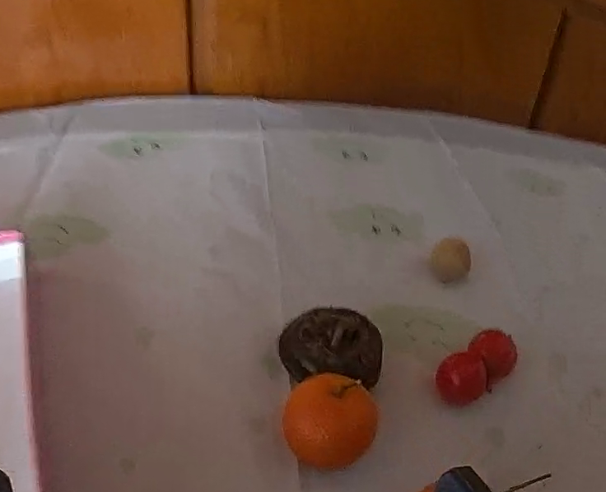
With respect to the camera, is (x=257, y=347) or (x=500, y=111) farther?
(x=500, y=111)

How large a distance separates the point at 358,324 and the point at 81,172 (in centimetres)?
23.8

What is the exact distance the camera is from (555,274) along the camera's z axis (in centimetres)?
33.4

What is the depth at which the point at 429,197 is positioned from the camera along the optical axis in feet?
1.244

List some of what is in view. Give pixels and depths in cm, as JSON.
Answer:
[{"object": "tan fruit", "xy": [451, 261], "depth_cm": 30.0}]

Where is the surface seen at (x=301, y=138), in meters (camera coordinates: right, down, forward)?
(0.001, -0.090, 0.419)

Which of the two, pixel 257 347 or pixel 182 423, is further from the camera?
pixel 257 347

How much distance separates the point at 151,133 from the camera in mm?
400

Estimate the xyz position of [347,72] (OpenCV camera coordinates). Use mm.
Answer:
(49, -176, 492)

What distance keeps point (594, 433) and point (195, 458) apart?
0.701ft

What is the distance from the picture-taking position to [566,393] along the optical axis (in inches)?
9.91

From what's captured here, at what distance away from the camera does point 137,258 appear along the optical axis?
28.2cm

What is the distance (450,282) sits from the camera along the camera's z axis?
308 mm

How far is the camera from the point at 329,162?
395mm

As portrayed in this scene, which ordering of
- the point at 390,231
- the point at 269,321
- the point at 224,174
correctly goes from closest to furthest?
the point at 269,321 < the point at 390,231 < the point at 224,174

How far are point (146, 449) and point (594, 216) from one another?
0.417m

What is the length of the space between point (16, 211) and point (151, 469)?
21.5 cm

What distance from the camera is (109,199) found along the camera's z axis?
1.060 feet
